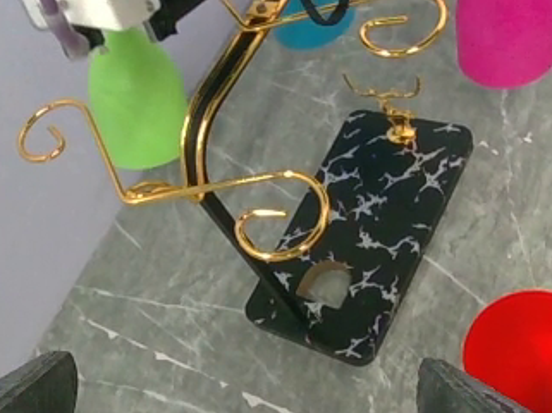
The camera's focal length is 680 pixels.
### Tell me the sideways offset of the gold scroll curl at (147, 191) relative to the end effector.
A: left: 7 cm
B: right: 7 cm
A

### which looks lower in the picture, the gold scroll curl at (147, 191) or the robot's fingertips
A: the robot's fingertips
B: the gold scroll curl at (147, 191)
A

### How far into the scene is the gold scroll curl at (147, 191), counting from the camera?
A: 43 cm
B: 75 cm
A

